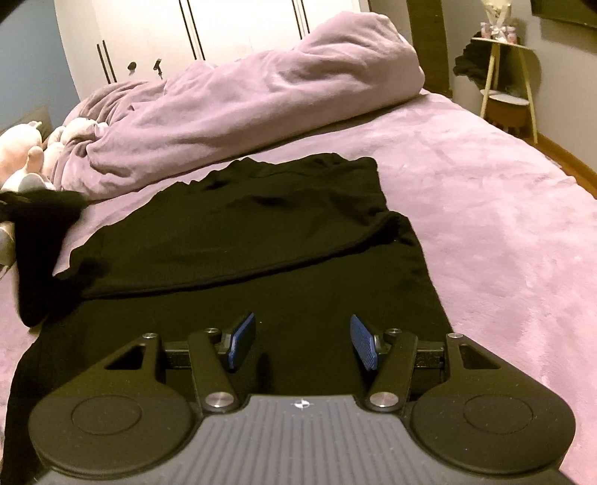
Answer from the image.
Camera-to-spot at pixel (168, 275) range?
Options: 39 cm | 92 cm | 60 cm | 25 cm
25 cm

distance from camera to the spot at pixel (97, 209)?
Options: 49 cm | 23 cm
49 cm

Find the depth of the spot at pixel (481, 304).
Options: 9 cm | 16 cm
16 cm

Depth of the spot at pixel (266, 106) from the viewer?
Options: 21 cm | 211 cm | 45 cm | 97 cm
45 cm

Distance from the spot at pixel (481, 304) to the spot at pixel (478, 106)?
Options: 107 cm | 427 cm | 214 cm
214 cm

